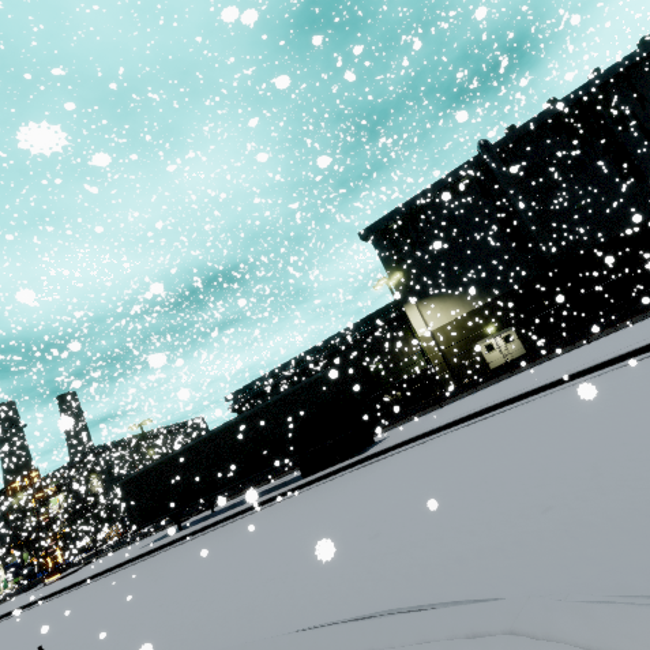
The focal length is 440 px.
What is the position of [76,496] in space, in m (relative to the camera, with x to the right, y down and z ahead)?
(-42.16, 29.03, 80.54)

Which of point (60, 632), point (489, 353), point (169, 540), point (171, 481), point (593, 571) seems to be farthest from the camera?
point (489, 353)

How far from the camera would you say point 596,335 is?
64.8ft

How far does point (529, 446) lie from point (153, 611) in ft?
27.0

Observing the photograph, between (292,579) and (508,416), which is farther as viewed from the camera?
(508,416)

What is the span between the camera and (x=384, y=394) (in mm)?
31197

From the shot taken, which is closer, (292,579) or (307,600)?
(307,600)

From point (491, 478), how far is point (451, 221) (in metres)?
31.9

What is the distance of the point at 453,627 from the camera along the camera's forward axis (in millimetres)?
2971

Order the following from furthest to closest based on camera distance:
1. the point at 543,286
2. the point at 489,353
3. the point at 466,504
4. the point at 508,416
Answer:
the point at 489,353
the point at 543,286
the point at 508,416
the point at 466,504

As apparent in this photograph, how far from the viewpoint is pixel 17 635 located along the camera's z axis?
16.4m

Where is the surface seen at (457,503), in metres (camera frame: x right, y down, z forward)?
(1.97, 2.60, 6.53)

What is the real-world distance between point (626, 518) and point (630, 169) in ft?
112

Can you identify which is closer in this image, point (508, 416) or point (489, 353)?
point (508, 416)

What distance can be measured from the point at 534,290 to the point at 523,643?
111 ft

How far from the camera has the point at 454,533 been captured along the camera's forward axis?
542 cm

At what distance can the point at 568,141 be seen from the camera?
30.9 m

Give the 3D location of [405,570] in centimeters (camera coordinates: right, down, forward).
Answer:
(93, 273, 508)

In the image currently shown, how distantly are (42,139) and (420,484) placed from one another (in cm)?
874

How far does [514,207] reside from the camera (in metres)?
31.5

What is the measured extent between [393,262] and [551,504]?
33909 mm

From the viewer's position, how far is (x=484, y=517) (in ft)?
17.9

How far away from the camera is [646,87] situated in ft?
92.9
